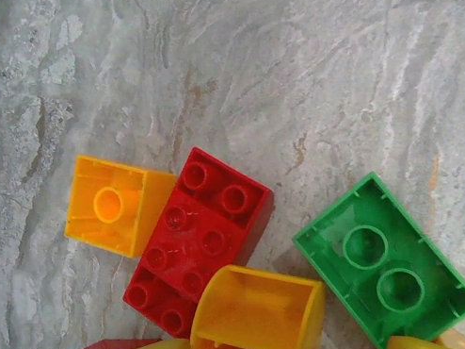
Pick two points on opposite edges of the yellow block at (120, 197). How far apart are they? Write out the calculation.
Physical size ≈ 3.1 cm
Opposite edges: (109, 250), (127, 166)
Apparent size = √((127 − 109)² + (250 − 166)²) = 86 px
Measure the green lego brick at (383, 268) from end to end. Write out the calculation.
Physical size ≈ 4.7 cm
Opposite edges: (331, 205), (438, 334)
Apparent size = √((438 − 331)² + (334 − 205)²) = 168 px
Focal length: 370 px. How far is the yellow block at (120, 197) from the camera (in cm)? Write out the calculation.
Depth = focal length × physical size ÷ apparent size = 370 × 3.1 ÷ 86 = 13.3 cm
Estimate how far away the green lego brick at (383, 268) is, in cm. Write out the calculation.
Depth = focal length × physical size ÷ apparent size = 370 × 4.7 ÷ 168 = 10.4 cm
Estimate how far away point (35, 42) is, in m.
0.168
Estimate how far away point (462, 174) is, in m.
0.120
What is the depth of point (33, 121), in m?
0.170
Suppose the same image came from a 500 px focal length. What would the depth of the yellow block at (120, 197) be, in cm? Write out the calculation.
Depth = focal length × physical size ÷ apparent size = 500 × 3.1 ÷ 86 = 18.0 cm
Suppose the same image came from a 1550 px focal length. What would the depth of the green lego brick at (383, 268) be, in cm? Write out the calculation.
Depth = focal length × physical size ÷ apparent size = 1550 × 4.7 ÷ 168 = 43.4 cm
